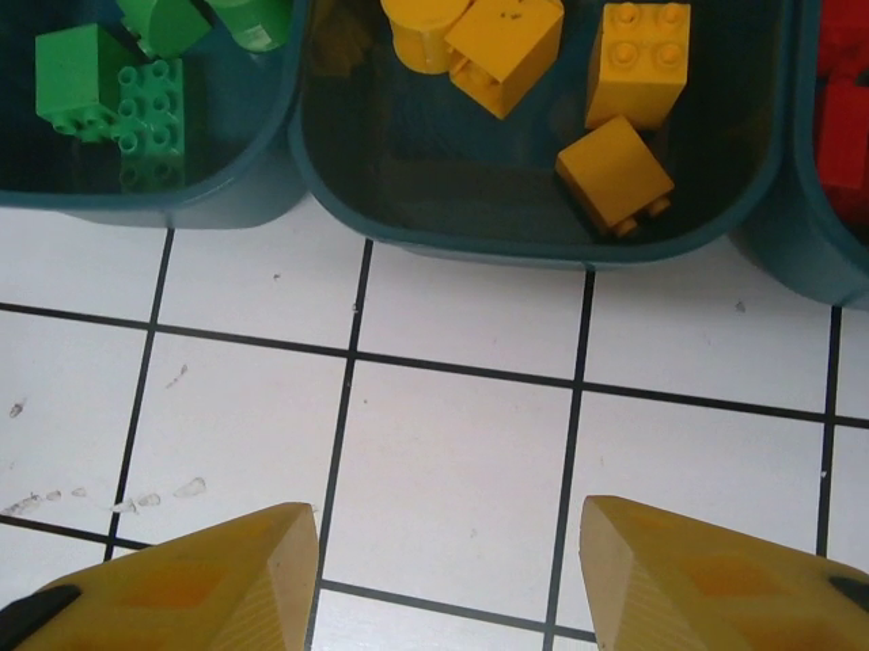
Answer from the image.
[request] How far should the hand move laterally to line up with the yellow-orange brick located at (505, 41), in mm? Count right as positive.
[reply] +26
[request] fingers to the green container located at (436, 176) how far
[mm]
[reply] 181
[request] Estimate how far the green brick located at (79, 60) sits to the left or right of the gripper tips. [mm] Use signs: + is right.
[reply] -160
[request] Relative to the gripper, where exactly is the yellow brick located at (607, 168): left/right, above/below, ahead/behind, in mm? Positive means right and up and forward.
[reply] (+68, +35, +157)
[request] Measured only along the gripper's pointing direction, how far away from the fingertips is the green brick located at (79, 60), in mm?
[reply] 196
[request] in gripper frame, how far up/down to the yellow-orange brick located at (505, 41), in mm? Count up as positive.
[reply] +81
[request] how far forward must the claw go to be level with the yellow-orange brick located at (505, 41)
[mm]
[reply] 174
